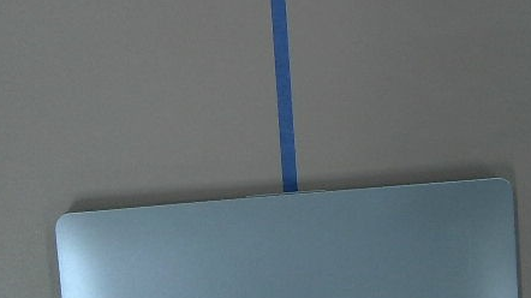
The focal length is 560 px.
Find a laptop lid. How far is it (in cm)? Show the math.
Position in the image: (398, 274)
Edges: (61, 290), (516, 270)
Size in pixels = √((516 − 61)² + (290 − 270)²) = 455 px
Real size ≈ 30.6 cm
Distance from the camera = focal length × real size ÷ size in pixels = 560 × 30.6 ÷ 455 = 37.7 cm
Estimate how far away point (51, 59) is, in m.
0.37
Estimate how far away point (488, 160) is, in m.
0.38
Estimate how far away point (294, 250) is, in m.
0.37
